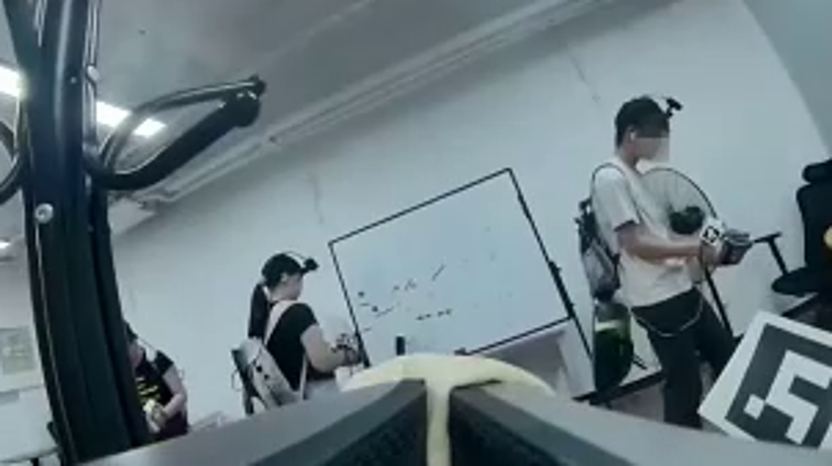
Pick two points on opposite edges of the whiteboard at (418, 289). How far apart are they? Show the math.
Actual size ≈ 116.6 cm
Edge pixels: (352, 315), (538, 245)
Size in pixels = √((538 − 352)² + (315 − 245)²) = 199 px
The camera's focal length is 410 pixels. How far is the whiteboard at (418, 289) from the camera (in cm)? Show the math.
Distance from the camera = focal length × actual size ÷ size in pixels = 410 × 116.6 ÷ 199 = 240.2 cm
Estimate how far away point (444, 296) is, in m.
2.307
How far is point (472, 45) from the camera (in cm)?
292.7
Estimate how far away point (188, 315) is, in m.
3.695
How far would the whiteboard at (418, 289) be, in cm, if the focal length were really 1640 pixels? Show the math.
Distance from the camera = focal length × actual size ÷ size in pixels = 1640 × 116.6 ÷ 199 = 960.9 cm
